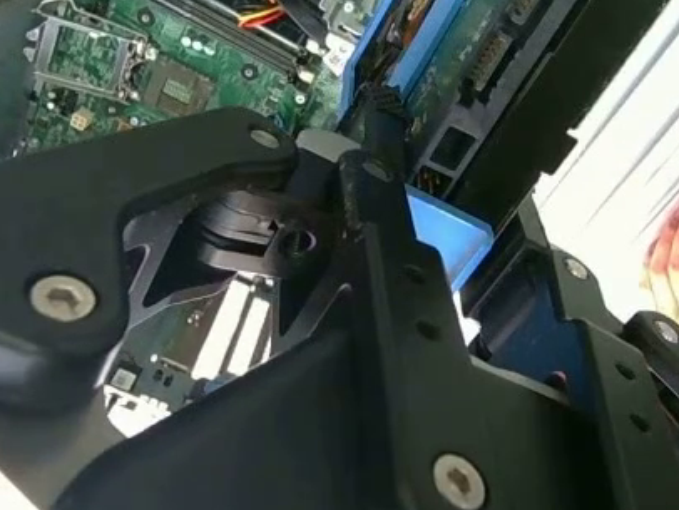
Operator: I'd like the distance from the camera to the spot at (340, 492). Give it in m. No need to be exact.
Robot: ~0.07 m
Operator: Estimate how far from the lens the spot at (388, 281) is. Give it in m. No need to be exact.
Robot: ~0.09 m
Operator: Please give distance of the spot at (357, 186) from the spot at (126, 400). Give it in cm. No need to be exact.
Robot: ~35 cm
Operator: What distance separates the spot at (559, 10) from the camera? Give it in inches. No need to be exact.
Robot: ~4 in
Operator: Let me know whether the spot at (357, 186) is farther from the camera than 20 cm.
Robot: Nope
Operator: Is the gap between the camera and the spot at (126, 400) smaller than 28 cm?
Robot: Nope
